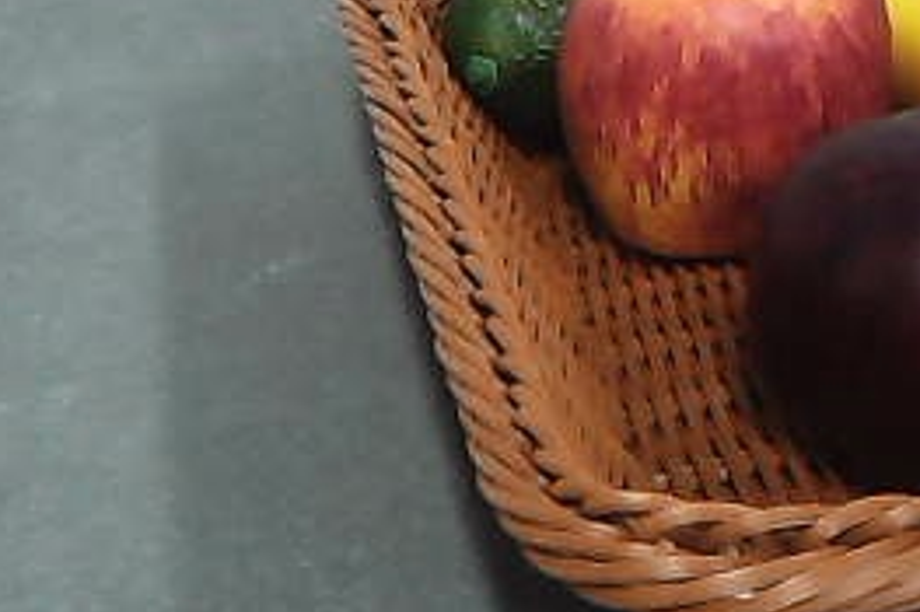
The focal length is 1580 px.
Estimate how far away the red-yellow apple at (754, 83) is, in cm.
31.8
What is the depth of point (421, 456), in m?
0.33
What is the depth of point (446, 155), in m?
0.31
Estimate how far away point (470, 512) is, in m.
0.31
